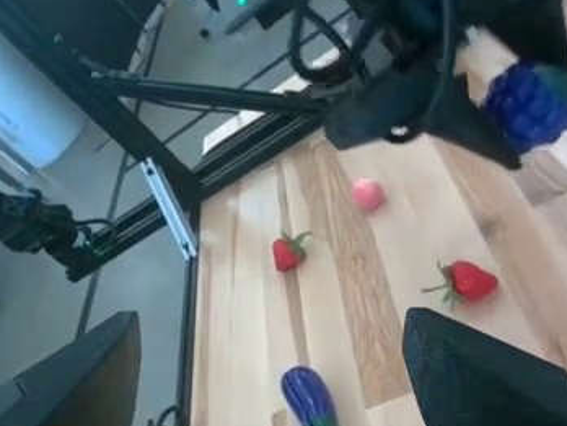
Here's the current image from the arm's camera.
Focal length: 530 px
Can you see if the small red strawberry @ [470, 284] is left of the fingertips? True or false? False
If the end effector travels 0.4 m straight along where it's pointed, does it stop short of the small red strawberry @ [470, 284]? True or false? False
